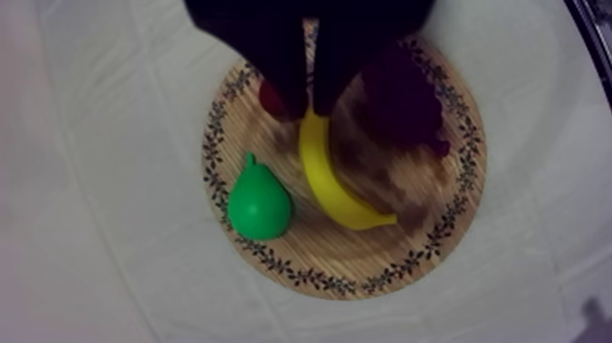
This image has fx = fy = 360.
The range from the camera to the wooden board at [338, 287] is 14.7 inches.
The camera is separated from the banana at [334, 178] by 13.4 inches.
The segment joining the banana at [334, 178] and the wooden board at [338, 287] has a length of 5.0 inches.
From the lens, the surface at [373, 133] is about 14.0 inches away.
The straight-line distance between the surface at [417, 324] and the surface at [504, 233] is 5.6 inches.
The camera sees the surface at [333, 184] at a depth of 13.4 inches.
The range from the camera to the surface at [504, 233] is 13.0 inches.
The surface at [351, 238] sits 14.7 inches from the camera.
